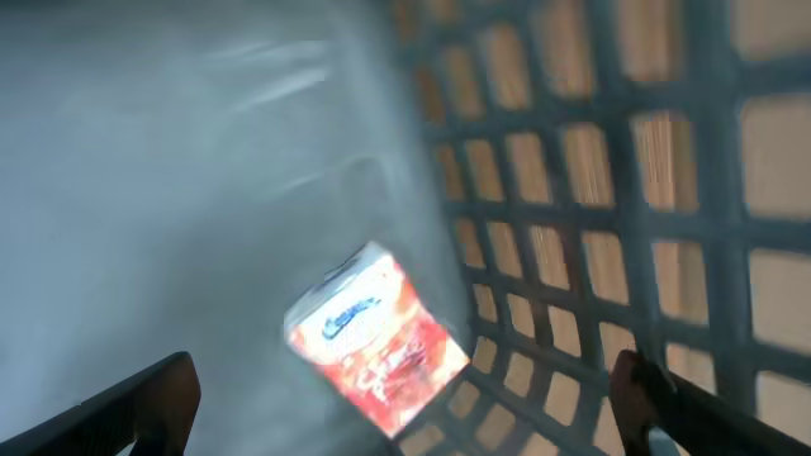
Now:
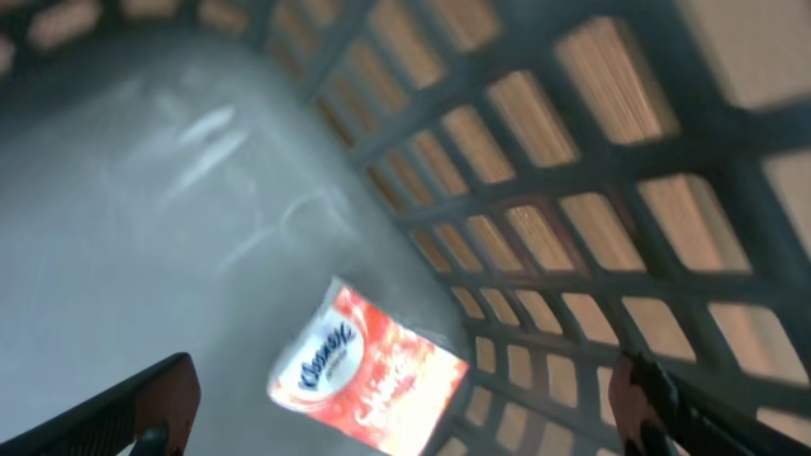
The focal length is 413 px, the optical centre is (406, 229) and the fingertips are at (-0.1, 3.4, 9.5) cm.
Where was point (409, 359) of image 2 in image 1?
[423, 339]
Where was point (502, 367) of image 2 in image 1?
[499, 371]
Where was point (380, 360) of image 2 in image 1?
[398, 333]
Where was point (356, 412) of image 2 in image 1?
[360, 376]
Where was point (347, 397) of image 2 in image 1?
[357, 359]
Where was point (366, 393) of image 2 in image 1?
[376, 361]
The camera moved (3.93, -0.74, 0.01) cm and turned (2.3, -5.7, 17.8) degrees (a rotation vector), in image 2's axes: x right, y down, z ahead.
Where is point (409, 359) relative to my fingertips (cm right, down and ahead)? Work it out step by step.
In image 1: (423, 339)
Lens distortion: small
Without the rotation = (423, 339) rotated by (-2.3, 5.7, -17.8) degrees = (501, 341)
Disparity in x = 501 - 409 = 92 px
Pixels from centre = 501 - 406 = 95 px
Depth = (focal length * move right - pixels from centre * move ahead) / disparity = (413 * 3.93 - 95 * 0.01) / 92 = (1623.09 - 0.95) / 92 = 1622.14 / 92 = 17.6 cm
Right of the camera = (x - centre x) * depth / focal length = (409 - 406) * 17.6 / 413 = 0.1 cm
Down from the camera = (y - centre y) * depth / focal length = (359 - 229) * 17.6 / 413 = 5.5 cm
From the fingertips = (right, down, depth) - fingertips = (0.1, 5.5, 17.6) - (-0.1, 3.4, 9.5) = (0.2, 2.1, 8.1) cm
Between the fingers? no
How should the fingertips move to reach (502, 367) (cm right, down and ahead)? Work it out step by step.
In image 1: (499, 371)
Lens distortion: small
Without the rotation = (499, 371) rotated by (-2.3, 5.7, -17.8) degrees = (588, 351)
Disparity in x = 588 - 502 = 86 px
Pixels from centre = 588 - 406 = 182 px
Depth = (focal length * move right - pixels from centre * move ahead) / disparity = (413 * 3.93 - 182 * 0.01) / 86 = (1623.09 - 1.82) / 86 = 1621.27 / 86 = 18.9 cm
Right of the camera = (x - centre x) * depth / focal length = (502 - 406) * 18.9 / 413 = 4.4 cm
Down from the camera = (y - centre y) * depth / focal length = (367 - 229) * 18.9 / 413 = 6.3 cm
From the fingertips = (right, down, depth) - fingertips = (4.4, 6.3, 18.9) - (-0.1, 3.4, 9.5) = (4.5, 2.9, 9.4) cm
Between the fingers? no
